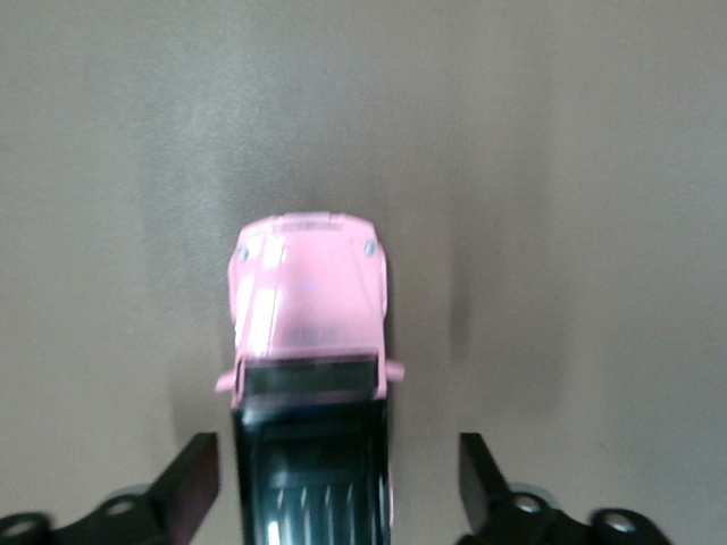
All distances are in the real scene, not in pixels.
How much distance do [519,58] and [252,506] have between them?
0.577 feet

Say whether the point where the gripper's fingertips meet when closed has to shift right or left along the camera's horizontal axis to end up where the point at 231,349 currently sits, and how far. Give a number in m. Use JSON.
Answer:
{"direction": "left", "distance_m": 0.039}

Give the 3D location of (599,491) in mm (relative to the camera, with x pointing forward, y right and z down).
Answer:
(183, 98, 90)

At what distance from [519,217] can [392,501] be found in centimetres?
12.1

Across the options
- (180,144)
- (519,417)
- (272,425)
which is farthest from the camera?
(519,417)

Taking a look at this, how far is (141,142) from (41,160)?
34 mm

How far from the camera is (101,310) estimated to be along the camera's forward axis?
0.155m

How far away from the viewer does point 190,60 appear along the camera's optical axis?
0.148 meters

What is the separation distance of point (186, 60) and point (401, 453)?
0.535 ft

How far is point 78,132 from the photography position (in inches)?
5.81

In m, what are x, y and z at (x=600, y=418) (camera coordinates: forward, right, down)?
(0.179, 0.096, 0.058)

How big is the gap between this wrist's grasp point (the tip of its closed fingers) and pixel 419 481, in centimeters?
3.8

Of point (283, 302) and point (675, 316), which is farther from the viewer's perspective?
point (675, 316)

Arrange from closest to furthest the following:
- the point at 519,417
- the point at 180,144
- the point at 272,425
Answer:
the point at 272,425
the point at 180,144
the point at 519,417

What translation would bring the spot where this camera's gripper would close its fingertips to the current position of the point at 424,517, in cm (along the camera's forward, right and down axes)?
(1.2, 3.3, 3.5)

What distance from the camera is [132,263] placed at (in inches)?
6.08

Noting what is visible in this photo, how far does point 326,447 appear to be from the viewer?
0.131 m

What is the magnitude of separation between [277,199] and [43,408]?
0.113 metres

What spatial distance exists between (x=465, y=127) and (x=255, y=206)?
0.081 meters

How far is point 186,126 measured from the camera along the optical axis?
0.151m

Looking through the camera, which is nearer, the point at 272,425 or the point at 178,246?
the point at 272,425

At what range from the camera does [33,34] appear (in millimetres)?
143

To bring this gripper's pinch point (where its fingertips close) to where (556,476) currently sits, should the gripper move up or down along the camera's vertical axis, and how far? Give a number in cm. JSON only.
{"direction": "down", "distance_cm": 2.0}

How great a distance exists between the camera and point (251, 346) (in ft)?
0.459

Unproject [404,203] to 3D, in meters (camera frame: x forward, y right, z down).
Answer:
(0.161, 0.014, -0.027)

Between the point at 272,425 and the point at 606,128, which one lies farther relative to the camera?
the point at 606,128

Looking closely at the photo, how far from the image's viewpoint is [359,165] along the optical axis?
6.21 inches
